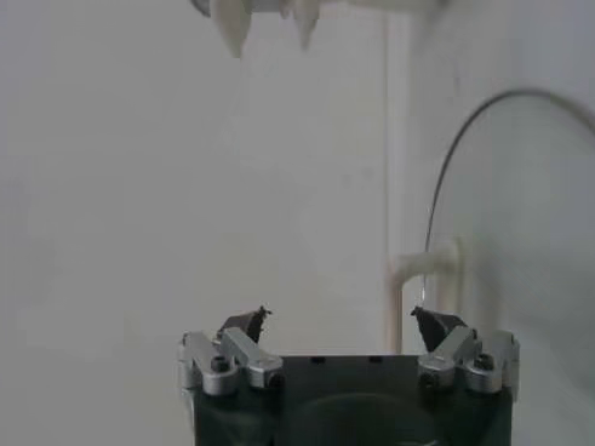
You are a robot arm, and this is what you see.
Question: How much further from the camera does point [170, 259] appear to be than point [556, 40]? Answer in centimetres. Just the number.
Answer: 41.0

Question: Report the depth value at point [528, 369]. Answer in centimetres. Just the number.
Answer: 21.9

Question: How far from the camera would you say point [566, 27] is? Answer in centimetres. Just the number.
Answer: 18.4

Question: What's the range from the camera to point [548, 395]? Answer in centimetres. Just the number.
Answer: 20.1

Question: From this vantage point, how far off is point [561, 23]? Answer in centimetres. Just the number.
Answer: 18.8

